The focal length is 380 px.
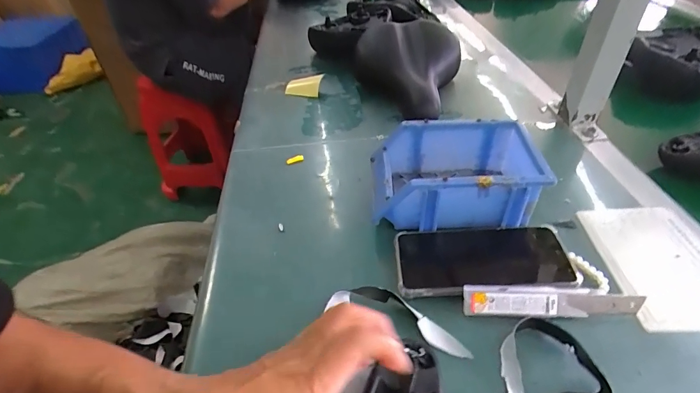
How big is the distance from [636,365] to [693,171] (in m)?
0.34

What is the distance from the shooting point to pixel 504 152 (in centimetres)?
48.5

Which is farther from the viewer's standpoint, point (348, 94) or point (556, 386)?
point (348, 94)

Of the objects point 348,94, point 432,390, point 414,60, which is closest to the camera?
point 432,390

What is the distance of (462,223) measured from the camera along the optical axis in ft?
1.39

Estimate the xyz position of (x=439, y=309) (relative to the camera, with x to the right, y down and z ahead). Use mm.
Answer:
(84, 106, 362)

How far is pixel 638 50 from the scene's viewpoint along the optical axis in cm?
69.8

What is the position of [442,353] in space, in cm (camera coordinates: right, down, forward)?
(7.9, 13.4, 32.6)

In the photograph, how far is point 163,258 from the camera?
0.92 m

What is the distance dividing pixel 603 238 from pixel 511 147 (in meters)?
0.14

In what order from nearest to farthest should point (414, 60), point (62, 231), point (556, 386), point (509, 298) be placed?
1. point (556, 386)
2. point (509, 298)
3. point (414, 60)
4. point (62, 231)

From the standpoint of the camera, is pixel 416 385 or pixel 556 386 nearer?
pixel 416 385

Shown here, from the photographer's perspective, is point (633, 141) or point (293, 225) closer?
point (293, 225)

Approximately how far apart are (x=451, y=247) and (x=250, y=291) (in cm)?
22.8

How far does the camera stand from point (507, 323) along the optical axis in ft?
1.13

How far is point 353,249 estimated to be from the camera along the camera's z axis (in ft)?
1.40

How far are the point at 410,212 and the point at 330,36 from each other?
614 mm

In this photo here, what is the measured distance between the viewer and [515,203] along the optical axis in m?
0.40

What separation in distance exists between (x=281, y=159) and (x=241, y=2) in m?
0.99

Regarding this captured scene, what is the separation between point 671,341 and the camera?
32.9 cm

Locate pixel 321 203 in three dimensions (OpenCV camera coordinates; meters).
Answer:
(-0.036, 0.008, 0.482)

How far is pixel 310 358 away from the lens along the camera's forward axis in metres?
0.23

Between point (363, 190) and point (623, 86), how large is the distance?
1.953ft
